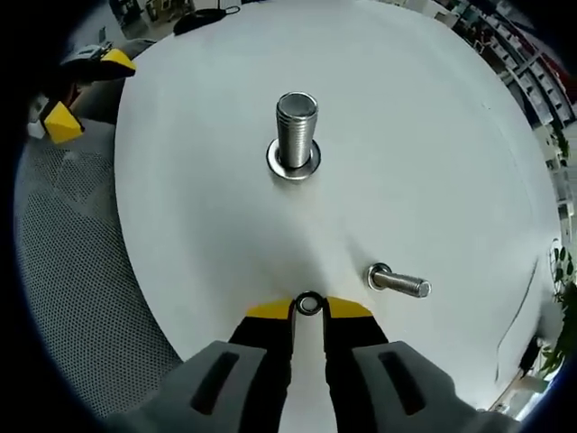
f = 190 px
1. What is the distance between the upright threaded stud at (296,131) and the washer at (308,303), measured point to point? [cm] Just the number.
11
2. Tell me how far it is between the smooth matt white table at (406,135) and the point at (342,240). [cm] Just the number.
12
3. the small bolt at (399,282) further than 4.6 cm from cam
yes
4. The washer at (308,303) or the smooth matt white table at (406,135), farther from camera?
smooth matt white table
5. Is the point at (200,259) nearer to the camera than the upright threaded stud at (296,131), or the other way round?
upright threaded stud at (296,131)
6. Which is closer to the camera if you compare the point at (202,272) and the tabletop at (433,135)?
point at (202,272)
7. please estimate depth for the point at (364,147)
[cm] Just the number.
15
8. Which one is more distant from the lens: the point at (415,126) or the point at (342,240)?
point at (415,126)
